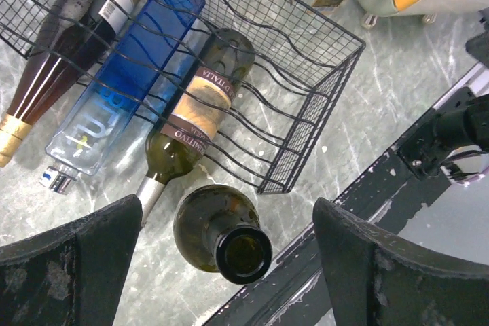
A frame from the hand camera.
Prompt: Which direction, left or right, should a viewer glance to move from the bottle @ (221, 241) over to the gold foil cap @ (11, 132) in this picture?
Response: Left

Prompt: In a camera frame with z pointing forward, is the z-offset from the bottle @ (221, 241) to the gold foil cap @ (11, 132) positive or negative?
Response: Positive

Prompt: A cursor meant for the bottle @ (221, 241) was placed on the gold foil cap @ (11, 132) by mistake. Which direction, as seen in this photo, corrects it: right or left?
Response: Right

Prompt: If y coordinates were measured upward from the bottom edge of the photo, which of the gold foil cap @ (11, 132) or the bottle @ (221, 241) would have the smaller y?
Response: The bottle

